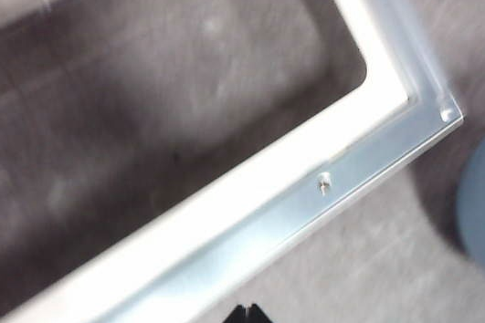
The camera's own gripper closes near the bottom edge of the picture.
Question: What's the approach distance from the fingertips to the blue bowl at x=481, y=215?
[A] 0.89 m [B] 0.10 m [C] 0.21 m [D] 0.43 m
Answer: [B]

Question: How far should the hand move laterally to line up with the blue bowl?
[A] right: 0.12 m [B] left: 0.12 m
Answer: [A]

